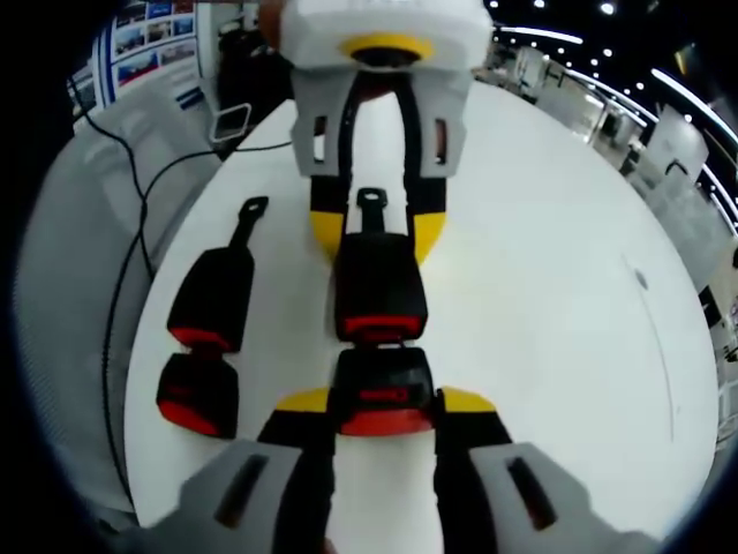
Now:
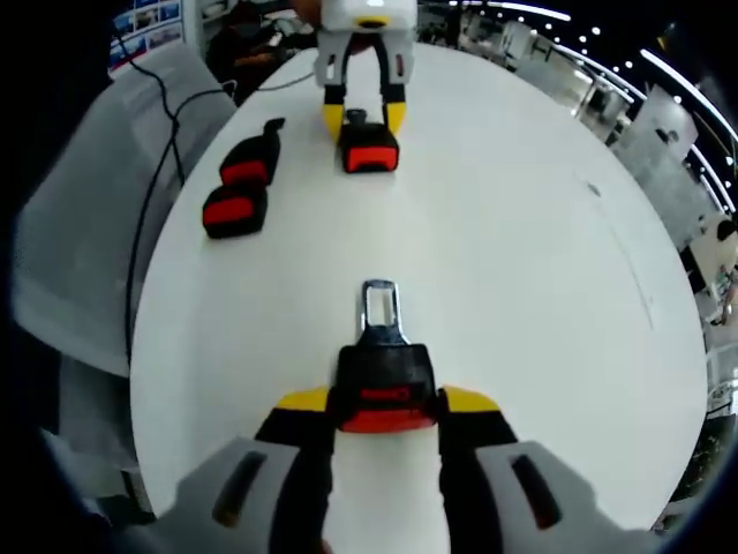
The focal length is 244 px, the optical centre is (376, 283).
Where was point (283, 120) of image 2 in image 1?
[265, 201]
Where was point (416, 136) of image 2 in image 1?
[447, 242]
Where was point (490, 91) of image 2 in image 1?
[523, 138]
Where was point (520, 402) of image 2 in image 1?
out of view
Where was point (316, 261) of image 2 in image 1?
hidden
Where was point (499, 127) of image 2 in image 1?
[544, 202]
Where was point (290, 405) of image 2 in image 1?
on the gripper
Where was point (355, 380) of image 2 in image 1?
on the gripper
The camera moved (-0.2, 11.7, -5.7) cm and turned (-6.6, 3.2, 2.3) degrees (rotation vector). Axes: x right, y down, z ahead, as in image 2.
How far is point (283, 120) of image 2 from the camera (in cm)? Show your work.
Match in image 1: (265, 201)
Lens distortion: too large to triangulate
Depth ≈ 24.4 cm
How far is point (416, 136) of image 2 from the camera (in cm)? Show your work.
Match in image 1: (447, 242)
Lens distortion: too large to triangulate
Depth ≈ 25.2 cm
